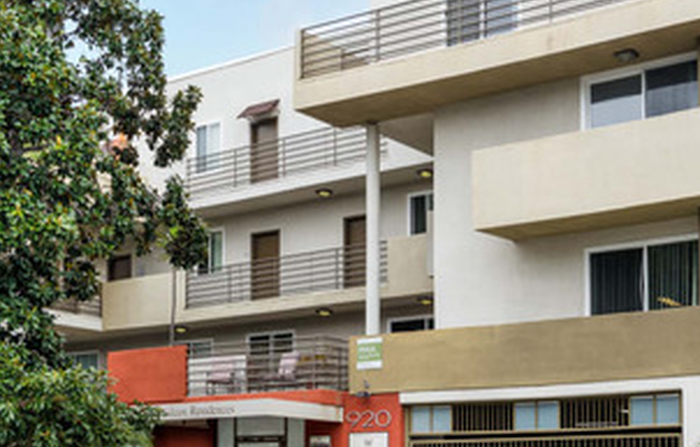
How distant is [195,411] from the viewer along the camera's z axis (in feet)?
93.8

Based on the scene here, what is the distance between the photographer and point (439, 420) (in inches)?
1058

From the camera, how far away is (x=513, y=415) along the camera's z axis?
25937 mm

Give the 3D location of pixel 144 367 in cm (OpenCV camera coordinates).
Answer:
(-419, 294, 3115)

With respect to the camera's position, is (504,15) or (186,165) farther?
(186,165)

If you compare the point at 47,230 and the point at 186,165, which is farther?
the point at 186,165

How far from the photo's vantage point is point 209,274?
37740 millimetres

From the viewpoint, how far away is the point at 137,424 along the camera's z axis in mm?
23149

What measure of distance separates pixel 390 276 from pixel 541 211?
7189mm

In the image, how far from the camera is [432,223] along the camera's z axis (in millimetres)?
29742

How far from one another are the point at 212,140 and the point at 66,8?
1353 centimetres

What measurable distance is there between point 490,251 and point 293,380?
5.63 meters

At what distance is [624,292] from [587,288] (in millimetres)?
682

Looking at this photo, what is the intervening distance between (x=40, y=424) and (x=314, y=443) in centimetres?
854

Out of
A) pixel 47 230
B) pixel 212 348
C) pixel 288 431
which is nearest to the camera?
pixel 47 230

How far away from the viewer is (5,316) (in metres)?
21.4

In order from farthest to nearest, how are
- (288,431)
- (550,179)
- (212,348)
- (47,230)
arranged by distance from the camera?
1. (212,348)
2. (288,431)
3. (550,179)
4. (47,230)

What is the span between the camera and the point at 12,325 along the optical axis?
21601 mm

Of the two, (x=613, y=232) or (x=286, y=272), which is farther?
(x=286, y=272)

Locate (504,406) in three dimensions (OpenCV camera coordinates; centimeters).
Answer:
(271, 321, 2617)

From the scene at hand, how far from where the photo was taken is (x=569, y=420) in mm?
24995

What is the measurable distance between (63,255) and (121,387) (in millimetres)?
8718

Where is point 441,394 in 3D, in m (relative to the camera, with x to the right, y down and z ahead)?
(1.63, 3.04, 26.54)
